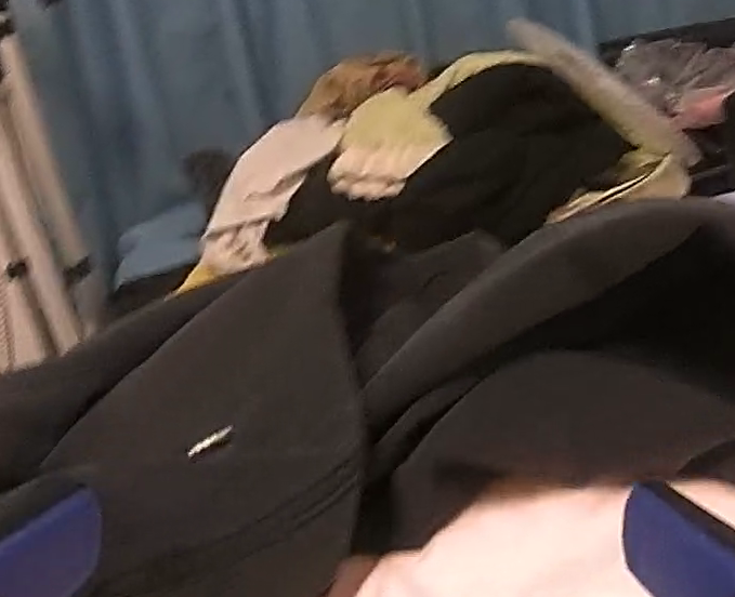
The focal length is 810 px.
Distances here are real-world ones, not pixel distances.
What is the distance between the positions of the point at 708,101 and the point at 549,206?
0.441 meters

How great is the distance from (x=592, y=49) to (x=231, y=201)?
746mm

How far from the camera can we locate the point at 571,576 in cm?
29.2

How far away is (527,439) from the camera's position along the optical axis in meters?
0.327

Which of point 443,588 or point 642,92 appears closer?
point 443,588

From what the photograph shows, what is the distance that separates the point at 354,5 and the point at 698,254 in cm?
126.4

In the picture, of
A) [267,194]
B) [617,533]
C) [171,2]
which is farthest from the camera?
[171,2]

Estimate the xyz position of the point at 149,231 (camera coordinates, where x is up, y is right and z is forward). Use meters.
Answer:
(0.121, -0.396, 1.427)

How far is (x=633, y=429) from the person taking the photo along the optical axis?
0.316 metres

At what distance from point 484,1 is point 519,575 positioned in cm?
134.1

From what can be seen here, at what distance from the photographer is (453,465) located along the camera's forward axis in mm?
337

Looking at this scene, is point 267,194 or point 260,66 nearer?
point 267,194

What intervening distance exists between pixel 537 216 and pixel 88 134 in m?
0.867

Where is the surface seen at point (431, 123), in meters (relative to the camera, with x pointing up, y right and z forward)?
(0.242, 0.088, 1.094)

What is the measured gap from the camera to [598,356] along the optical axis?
324mm

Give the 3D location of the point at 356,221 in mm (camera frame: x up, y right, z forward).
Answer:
(106, -15, 1097)

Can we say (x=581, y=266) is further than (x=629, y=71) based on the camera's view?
No

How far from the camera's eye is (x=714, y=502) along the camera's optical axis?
30.0 centimetres

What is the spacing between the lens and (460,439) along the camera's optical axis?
330mm

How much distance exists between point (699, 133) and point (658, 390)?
1.038 meters

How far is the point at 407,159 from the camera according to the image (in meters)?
1.067

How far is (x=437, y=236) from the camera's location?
40.35 inches

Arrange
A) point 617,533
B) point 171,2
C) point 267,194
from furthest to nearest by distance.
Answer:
point 171,2, point 267,194, point 617,533
